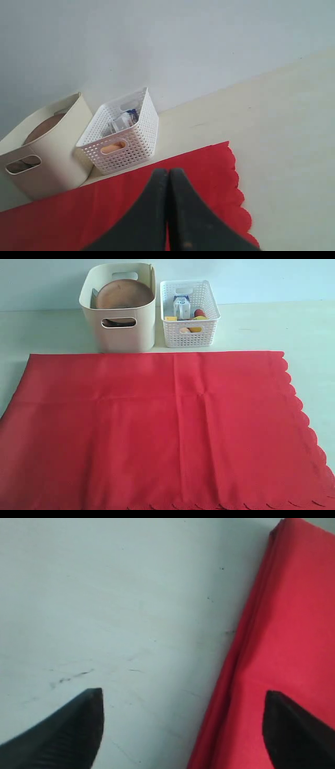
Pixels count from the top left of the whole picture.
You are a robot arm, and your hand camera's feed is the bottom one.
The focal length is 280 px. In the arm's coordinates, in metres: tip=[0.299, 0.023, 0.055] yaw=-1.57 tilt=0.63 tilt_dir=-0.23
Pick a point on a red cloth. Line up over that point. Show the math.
Red cloth: at (312, 623)
Spot straight below the gripper: (166, 708)
Error right in the image ≈ 0.106 m
Error up in the image ≈ 0.062 m
Image right, in the arm's axes = (cos(yaw), sin(yaw)) = (cos(-1.57), sin(-1.57)) = (0.001, -1.000)
Image up, in the arm's axes = (-sin(yaw), cos(yaw)) = (1.000, 0.001)
Move = error right × image right + error up × image up = 0.106 × (0.001, -1.000) + 0.062 × (1.000, 0.001) = (0.062, -0.106) m
Goal = tip + move = (0.299, 0.023) + (0.062, -0.106) = (0.361, -0.083) m
Distance to move = √(0.062² + (-0.106)²) = 0.123 m
Lined up already (within 0.02 m)? 0.123 ≥ 0.02, so no
